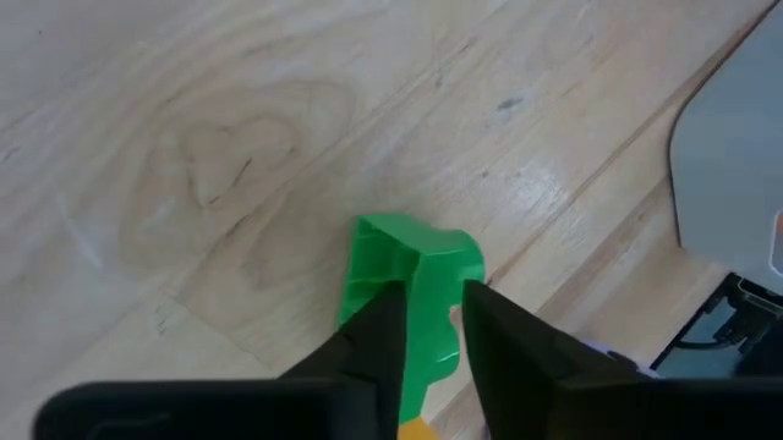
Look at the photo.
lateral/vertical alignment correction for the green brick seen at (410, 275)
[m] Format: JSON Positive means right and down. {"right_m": -0.006, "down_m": -0.008}
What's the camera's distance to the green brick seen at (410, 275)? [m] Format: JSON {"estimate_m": 0.102}
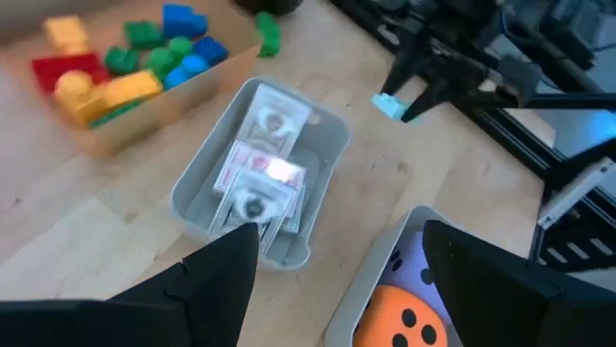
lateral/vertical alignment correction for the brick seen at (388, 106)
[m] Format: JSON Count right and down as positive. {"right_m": 0.069, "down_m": -0.014}
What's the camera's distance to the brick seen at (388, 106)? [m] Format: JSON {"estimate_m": 0.321}
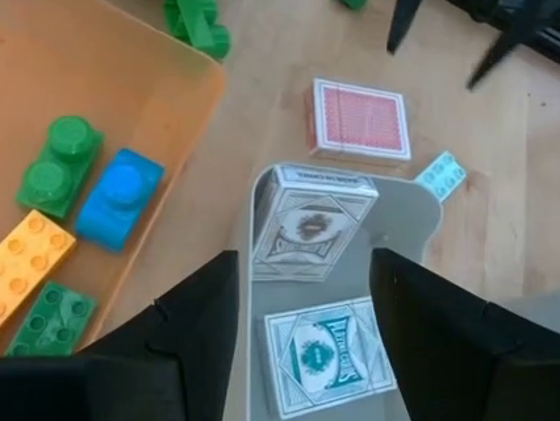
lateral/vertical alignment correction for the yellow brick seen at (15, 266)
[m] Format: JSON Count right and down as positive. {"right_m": -0.156, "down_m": 0.072}
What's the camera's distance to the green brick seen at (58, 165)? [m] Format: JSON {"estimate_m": 0.257}
